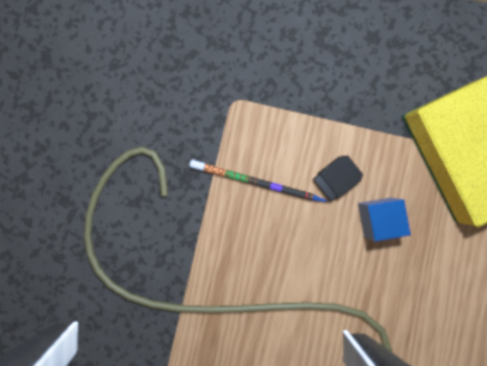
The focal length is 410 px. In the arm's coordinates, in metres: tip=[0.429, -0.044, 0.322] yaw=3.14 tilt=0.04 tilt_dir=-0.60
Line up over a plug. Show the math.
Plug: pixel (338, 177)
Where the gripper would land: (223, 227)
Offset right in the picture ≈ 0.107 m
Offset up in the picture ≈ 0.052 m
Picture right, in the arm's axes = (cos(yaw), sin(yaw)) = (cos(3.14), sin(3.14)) = (-1.000, 0.002)
Picture up, in the arm's axes = (-sin(yaw), cos(yaw)) = (-0.002, -1.000)
Move = offset right * picture right + offset up * picture up = 0.107 * (-1.000, 0.002) + 0.052 * (-0.002, -1.000) = (-0.107, -0.052) m
Target = tip + move = (0.429, -0.044) + (-0.107, -0.052) = (0.322, -0.096) m
Distance to move = sqrt((-0.107)^2 + (-0.052)^2) = 0.119 m
Already lined up (within 0.02 m)? 0.119 >= 0.02, so no
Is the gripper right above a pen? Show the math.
Pen: pixel (256, 181)
Where the gripper would land: (223, 227)
Offset right in the picture ≈ 0.030 m
Offset up in the picture ≈ 0.046 m
Picture right, in the arm's axes = (cos(yaw), sin(yaw)) = (cos(3.14), sin(3.14)) = (-1.000, 0.002)
Picture up, in the arm's axes = (-sin(yaw), cos(yaw)) = (-0.002, -1.000)
Move = offset right * picture right + offset up * picture up = 0.030 * (-1.000, 0.002) + 0.046 * (-0.002, -1.000) = (-0.030, -0.046) m
Target = tip + move = (0.429, -0.044) + (-0.030, -0.046) = (0.399, -0.090) m
Distance to move = sqrt((-0.030)^2 + (-0.046)^2) = 0.055 m
Lined up (within 0.02 m)? 0.055 >= 0.02, so no
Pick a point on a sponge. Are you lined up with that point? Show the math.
Sponge: pixel (477, 153)
Where the gripper would land: (223, 227)
Offset right in the picture ≈ 0.220 m
Offset up in the picture ≈ 0.077 m
Picture right, in the arm's axes = (cos(yaw), sin(yaw)) = (cos(3.14), sin(3.14)) = (-1.000, 0.002)
Picture up, in the arm's axes = (-sin(yaw), cos(yaw)) = (-0.002, -1.000)
Move = offset right * picture right + offset up * picture up = 0.220 * (-1.000, 0.002) + 0.077 * (-0.002, -1.000) = (-0.220, -0.077) m
Target = tip + move = (0.429, -0.044) + (-0.220, -0.077) = (0.209, -0.121) m
Distance to move = sqrt((-0.220)^2 + (-0.077)^2) = 0.233 m
Lined up (within 0.02 m)? 0.233 >= 0.02, so no
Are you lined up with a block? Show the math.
Block: pixel (384, 219)
Where the gripper would land: (223, 227)
Offset right in the picture ≈ 0.143 m
Offset up in the picture ≈ 0.016 m
Picture right, in the arm's axes = (cos(yaw), sin(yaw)) = (cos(3.14), sin(3.14)) = (-1.000, 0.002)
Picture up, in the arm's axes = (-sin(yaw), cos(yaw)) = (-0.002, -1.000)
Move = offset right * picture right + offset up * picture up = 0.143 * (-1.000, 0.002) + 0.016 * (-0.002, -1.000) = (-0.143, -0.016) m
Target = tip + move = (0.429, -0.044) + (-0.143, -0.016) = (0.286, -0.060) m
Distance to move = sqrt((-0.143)^2 + (-0.016)^2) = 0.144 m
Lined up (within 0.02 m)? 0.144 >= 0.02, so no
